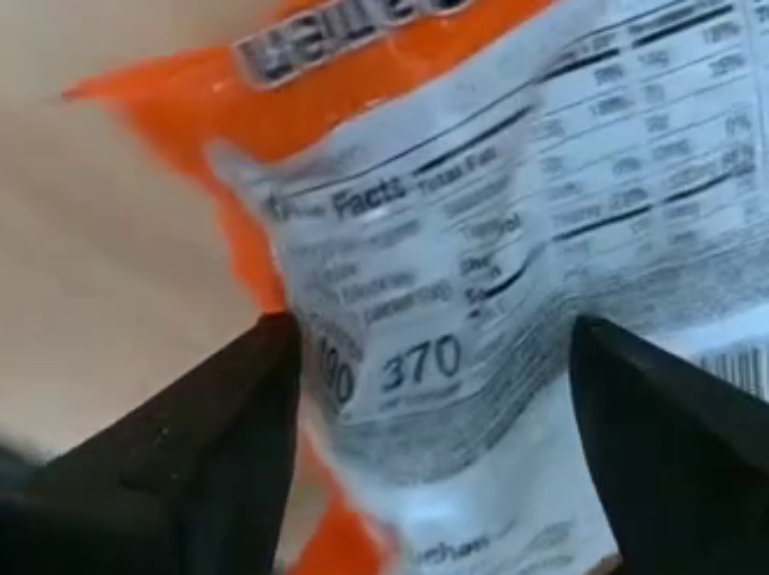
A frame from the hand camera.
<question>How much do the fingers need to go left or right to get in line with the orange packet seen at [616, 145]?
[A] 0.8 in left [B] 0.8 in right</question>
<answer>B</answer>
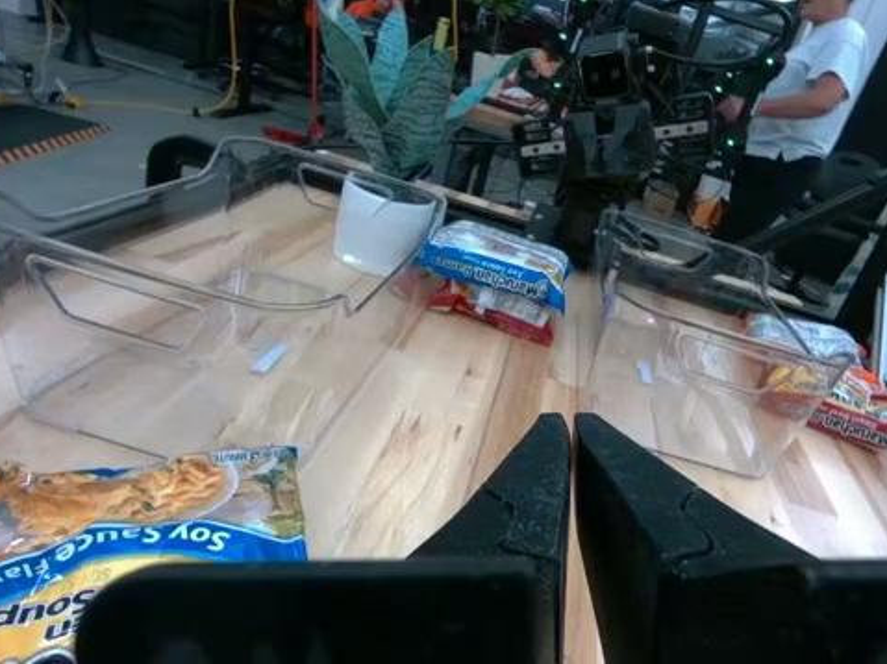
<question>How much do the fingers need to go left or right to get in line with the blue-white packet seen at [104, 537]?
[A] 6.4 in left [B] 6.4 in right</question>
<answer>A</answer>
